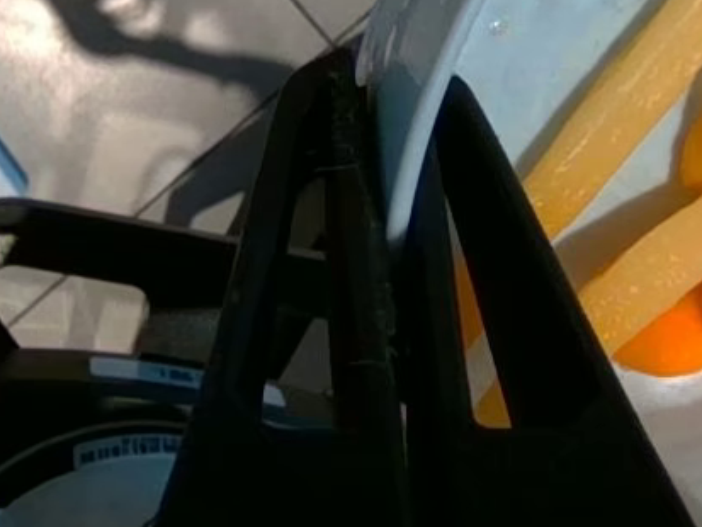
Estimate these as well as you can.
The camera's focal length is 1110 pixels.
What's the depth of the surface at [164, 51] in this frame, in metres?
0.698 metres

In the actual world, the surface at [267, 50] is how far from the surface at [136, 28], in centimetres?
8.6 centimetres

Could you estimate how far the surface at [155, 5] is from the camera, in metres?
0.686 metres

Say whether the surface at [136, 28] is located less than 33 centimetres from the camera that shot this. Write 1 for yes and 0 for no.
0

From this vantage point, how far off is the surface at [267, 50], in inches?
28.0 inches

